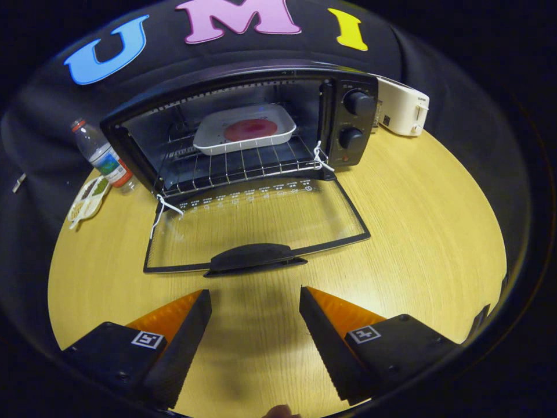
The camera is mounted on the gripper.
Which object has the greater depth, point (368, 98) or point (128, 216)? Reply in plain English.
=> It's point (128, 216).
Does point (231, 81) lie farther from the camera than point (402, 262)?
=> no
